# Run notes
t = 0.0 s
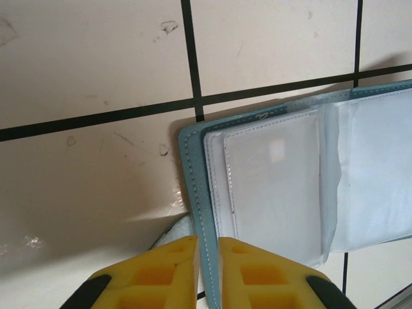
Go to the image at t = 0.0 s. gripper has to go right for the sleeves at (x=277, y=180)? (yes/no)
yes

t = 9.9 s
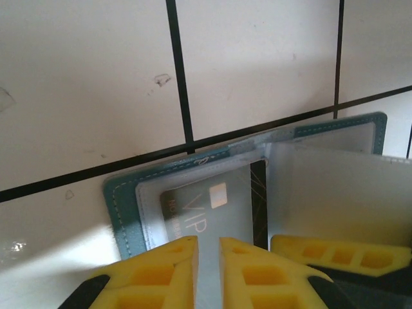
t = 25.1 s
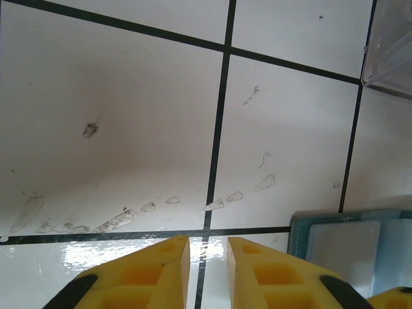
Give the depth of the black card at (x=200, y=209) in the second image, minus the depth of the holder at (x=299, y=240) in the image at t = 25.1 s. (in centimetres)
-4.1 cm

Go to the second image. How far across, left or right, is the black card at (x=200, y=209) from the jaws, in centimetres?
0.4 cm left

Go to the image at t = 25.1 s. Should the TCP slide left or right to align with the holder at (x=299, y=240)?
right

